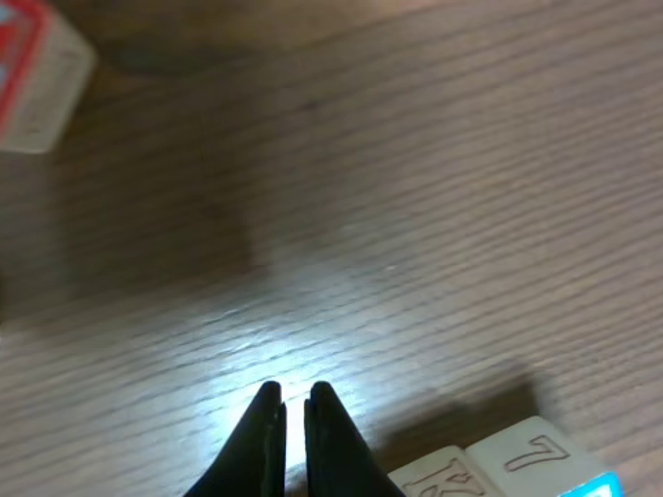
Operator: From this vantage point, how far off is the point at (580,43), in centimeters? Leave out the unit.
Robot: 14
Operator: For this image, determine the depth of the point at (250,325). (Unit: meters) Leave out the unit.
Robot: 0.13
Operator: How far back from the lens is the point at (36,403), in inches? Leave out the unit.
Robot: 5
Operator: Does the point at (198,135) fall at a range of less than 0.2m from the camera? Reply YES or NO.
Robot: YES
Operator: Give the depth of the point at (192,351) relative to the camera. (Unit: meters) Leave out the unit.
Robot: 0.12
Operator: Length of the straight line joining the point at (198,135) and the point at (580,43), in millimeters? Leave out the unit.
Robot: 116
